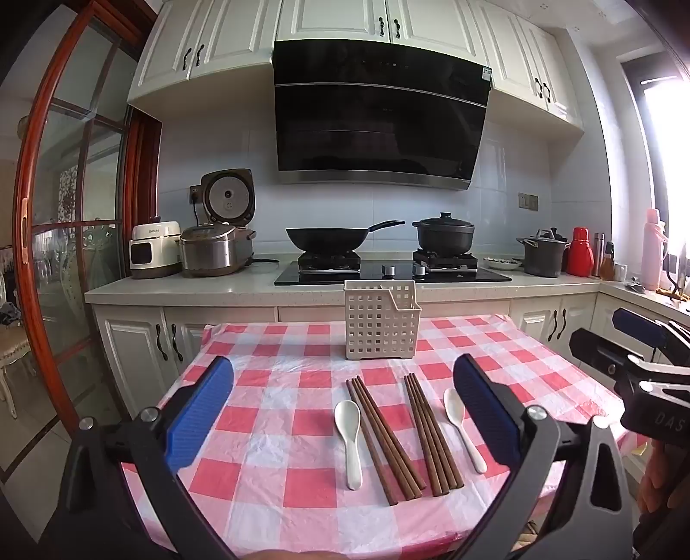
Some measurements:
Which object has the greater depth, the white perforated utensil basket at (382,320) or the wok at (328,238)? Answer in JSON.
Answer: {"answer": "wok"}
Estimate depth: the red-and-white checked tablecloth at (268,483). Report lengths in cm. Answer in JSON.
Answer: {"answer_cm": 22.5}
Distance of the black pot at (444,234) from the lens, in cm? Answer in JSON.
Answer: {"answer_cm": 89.9}
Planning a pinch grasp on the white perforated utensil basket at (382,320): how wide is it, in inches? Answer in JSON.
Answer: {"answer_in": 5.6}
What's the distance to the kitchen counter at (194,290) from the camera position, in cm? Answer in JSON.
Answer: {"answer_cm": 69.9}
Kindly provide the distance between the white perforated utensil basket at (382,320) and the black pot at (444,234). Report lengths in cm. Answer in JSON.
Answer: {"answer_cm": 55.5}
